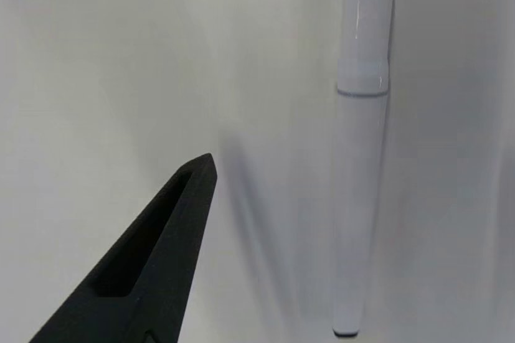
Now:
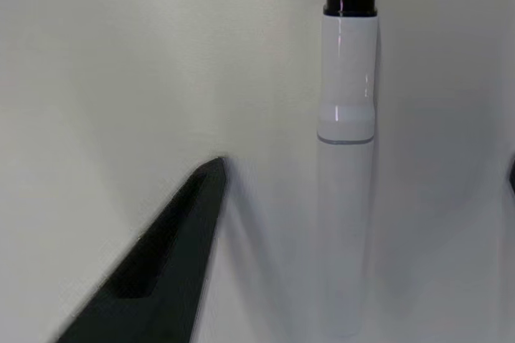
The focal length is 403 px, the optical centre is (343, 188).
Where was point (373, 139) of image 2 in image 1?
[388, 97]
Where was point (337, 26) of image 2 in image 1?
out of view
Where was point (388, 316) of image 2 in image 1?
[394, 272]
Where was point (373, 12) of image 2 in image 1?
out of view
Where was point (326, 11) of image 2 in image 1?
out of view
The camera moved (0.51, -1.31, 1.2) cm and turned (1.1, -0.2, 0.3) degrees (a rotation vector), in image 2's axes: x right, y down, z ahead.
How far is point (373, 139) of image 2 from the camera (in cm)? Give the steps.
Same point in image 1: (388, 97)
Lens distortion: small
With the camera's turn undone = (388, 97) rotated by (-1.1, 0.2, -0.3) degrees = (389, 105)
Parallax in y = 105 − 139 = -34 px
Pixels from centre = 105 − 188 = -83 px
Depth = (focal length × move down − pixels from centre × move ahead) ÷ parallax = (403 × (-1.31) − (-83) × 1.2) ÷ (-34) = (-527.93 − (-99.6)) ÷ (-34) = -428.33 ÷ (-34) = 12.6 cm
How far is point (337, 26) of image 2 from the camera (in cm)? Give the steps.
Same point in image 1: out of view, so can't triangulate
Depth ≈ 10.3 cm
